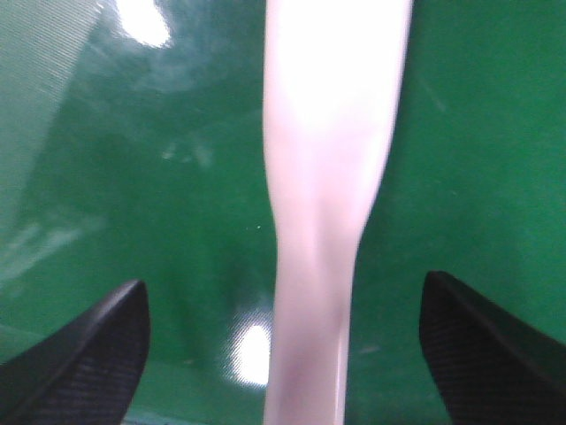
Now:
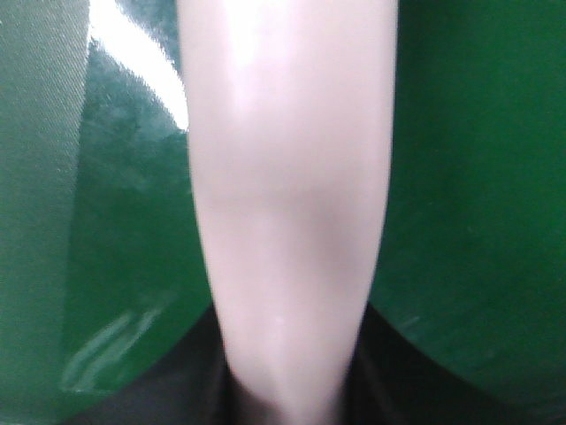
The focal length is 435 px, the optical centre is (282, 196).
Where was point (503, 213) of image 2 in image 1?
[490, 272]
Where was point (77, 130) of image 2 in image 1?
[76, 53]
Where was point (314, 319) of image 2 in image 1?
moved
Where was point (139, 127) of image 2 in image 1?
[151, 70]
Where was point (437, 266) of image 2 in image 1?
[412, 304]
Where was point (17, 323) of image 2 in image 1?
out of view
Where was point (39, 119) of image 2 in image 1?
[33, 23]
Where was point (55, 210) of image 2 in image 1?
[24, 133]
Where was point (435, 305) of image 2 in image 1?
[396, 340]
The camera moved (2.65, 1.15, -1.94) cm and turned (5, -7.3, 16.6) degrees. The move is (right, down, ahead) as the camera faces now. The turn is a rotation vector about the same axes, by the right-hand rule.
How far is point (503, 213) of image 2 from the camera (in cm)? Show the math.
Same point in image 1: (490, 272)
Lens distortion: small
With the camera's turn undone = (490, 272) rotated by (-5, 7.3, -16.6) degrees = (586, 241)
Disparity in x = 586 − 503 = 83 px
Pixels from centre = 586 − 282 = 304 px
Depth = (focal length × move right − pixels from centre × move ahead) ÷ disparity = (435 × 2.65 − 304 × (-1.94)) ÷ 83 = (1152.75 − (-589.76)) ÷ 83 = 1742.51 ÷ 83 = 21.0 cm
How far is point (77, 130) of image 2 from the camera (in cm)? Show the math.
Same point in image 1: (76, 53)
Lens distortion: small
With the camera's turn undone = (76, 53) rotated by (-5, 7.3, -16.6) degrees = (119, 152)
Disparity in x = 119 − 77 = 42 px
Pixels from centre = 119 − 282 = -163 px
Depth = (focal length × move right − pixels from centre × move ahead) ÷ disparity = (435 × 2.65 − (-163) × (-1.94)) ÷ 42 = (1152.75 − 316.22) ÷ 42 = 836.53 ÷ 42 = 19.9 cm
